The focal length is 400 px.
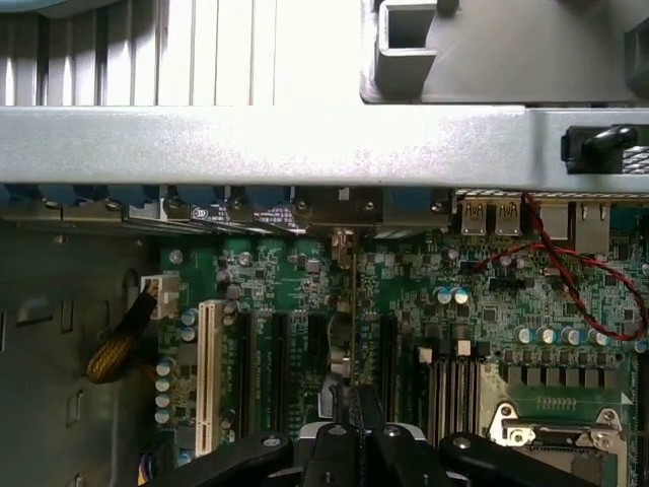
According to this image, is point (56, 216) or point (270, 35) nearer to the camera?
point (56, 216)

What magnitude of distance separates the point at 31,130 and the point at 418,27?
20.2 centimetres

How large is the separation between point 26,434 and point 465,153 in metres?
0.18

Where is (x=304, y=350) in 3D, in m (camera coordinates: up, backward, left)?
(-0.060, -0.233, 0.011)

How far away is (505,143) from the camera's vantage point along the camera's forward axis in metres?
0.08

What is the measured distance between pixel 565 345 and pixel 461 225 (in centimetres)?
9.2

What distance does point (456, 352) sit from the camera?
0.21m

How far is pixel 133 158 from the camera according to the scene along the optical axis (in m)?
0.08

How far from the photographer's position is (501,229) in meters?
0.21

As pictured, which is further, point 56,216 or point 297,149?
point 56,216

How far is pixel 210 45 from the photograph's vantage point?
10.11 inches

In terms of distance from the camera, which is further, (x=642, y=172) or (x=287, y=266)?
(x=287, y=266)

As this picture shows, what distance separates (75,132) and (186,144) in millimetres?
24

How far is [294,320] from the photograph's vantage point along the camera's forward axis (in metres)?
0.23

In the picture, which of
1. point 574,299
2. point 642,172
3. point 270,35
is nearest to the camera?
point 642,172

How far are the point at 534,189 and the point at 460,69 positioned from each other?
0.20 meters

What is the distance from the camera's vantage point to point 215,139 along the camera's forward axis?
3.26 inches

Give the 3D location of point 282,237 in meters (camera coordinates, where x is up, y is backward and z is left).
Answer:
(0.006, -0.235, 0.024)

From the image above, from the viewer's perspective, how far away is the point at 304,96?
0.25 m

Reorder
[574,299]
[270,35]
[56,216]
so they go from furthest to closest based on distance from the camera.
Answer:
[270,35] → [574,299] → [56,216]

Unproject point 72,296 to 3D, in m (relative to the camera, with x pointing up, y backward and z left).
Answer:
(-0.022, -0.175, 0.111)

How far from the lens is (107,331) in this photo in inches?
7.86

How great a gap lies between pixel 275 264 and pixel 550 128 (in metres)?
0.18
